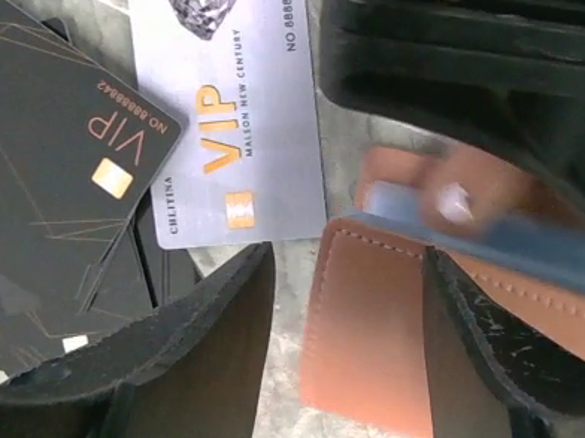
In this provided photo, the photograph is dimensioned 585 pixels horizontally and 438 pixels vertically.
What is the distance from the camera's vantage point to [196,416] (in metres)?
0.085

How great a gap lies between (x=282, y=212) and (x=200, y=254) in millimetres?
30

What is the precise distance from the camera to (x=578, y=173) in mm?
108

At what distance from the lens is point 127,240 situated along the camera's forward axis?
0.211 metres

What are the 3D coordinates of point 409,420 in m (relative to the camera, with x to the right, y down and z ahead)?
(0.031, 0.053, 0.170)

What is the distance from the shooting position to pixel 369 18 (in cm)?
7.6

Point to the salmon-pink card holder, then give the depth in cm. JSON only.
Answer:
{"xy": [376, 338], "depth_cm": 16.5}

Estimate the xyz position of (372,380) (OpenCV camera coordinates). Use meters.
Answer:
(0.021, 0.042, 0.169)

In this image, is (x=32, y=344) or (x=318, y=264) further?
(x=32, y=344)

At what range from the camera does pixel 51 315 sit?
0.722 feet

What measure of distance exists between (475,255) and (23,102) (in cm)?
14.5

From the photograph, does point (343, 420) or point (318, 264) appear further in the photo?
point (343, 420)

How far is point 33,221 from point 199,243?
0.052m

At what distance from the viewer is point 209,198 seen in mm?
206

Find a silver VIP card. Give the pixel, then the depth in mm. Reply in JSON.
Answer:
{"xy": [227, 100], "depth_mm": 200}

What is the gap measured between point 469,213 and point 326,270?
0.131ft

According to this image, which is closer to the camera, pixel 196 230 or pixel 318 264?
pixel 318 264

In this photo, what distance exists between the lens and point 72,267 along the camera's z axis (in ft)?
0.700

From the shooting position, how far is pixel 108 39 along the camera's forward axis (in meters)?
0.207
